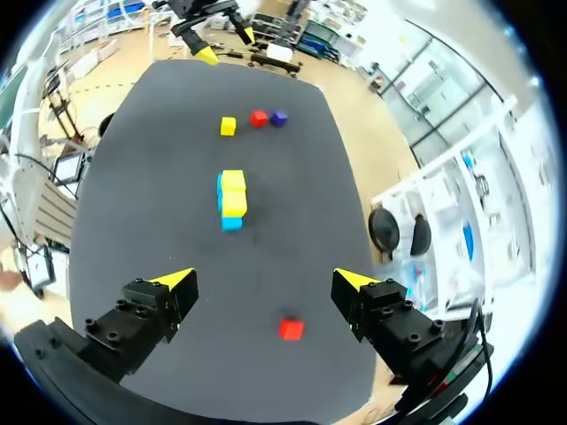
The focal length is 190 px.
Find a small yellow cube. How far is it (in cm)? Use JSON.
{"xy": [233, 181], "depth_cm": 26.6}
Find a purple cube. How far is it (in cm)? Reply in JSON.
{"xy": [278, 119], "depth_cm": 45.1}
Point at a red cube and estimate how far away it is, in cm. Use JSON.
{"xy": [259, 119], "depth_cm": 42.2}
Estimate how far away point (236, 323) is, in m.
0.269
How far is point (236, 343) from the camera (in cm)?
25.4
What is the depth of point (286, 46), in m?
1.874
